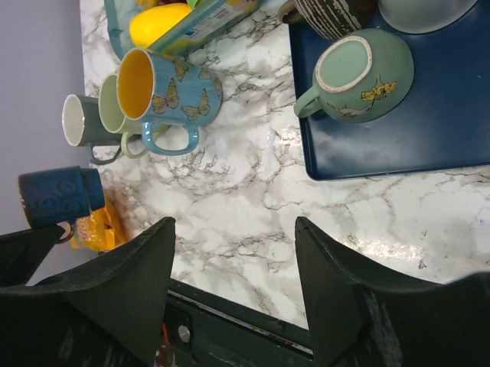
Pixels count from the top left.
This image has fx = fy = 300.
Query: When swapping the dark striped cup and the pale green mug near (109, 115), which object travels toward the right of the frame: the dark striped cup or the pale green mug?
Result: the pale green mug
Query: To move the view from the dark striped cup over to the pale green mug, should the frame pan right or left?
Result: left
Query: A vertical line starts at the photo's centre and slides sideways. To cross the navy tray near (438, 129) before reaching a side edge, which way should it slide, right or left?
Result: right
